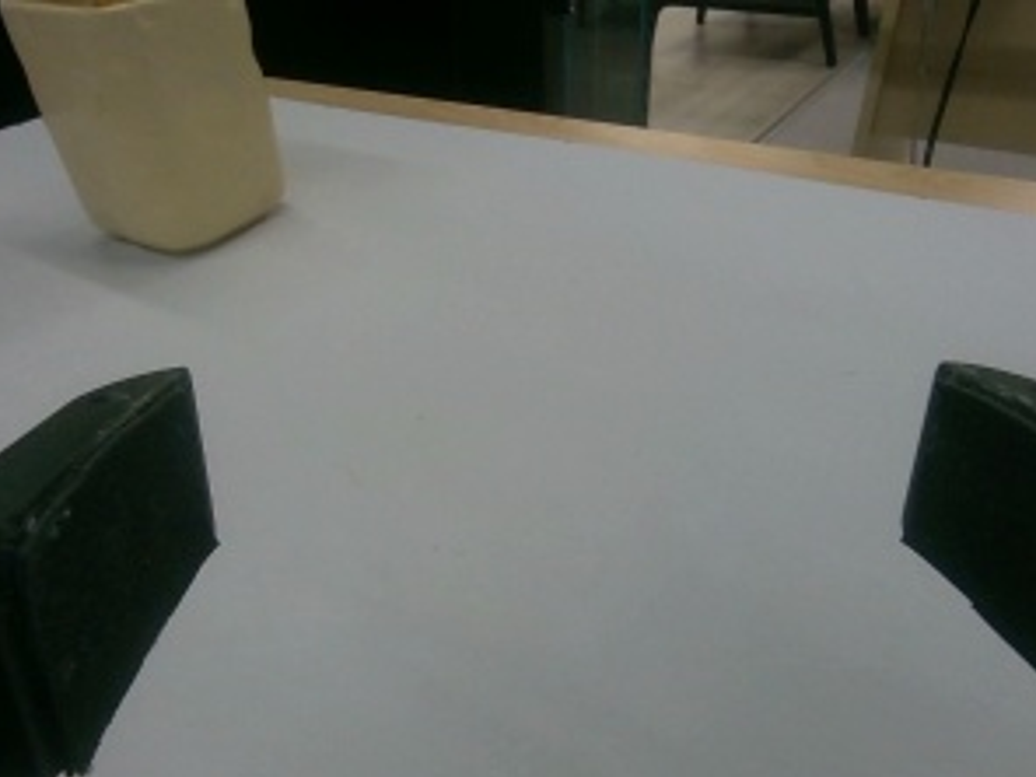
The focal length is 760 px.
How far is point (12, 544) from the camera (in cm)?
5.8
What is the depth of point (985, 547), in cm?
8.2
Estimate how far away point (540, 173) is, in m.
0.435
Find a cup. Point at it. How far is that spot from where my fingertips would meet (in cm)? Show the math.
Where the fingertips would meet: pixel (563, 464), depth ≈ 11.2 cm
Cup: pixel (148, 117), depth ≈ 32.7 cm
Ahead = object depth - fingertip depth = 32.7 - 11.2 = 21.5 cm
Right of the fingertips ≈ -16.2 cm
Down from the fingertips ≈ -13.7 cm
Total distance = √(ahead² + right² + down²) = √(21.5² + (-16.2)² + (-13.7)²) = 30.2 cm
